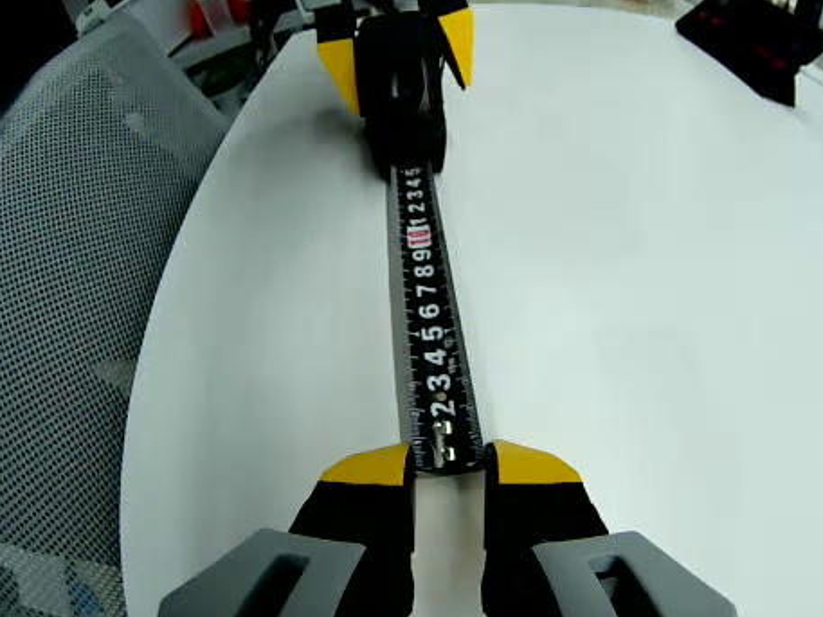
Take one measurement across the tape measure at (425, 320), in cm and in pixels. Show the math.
Physical size ≈ 2.5 cm
Edges: (396, 326), (458, 314)
Apparent size = sqrt((458 - 396)^2 + (326 - 314)^2) = 63 px
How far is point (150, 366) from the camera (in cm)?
14.5
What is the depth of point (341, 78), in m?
0.203
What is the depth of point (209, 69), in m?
1.227
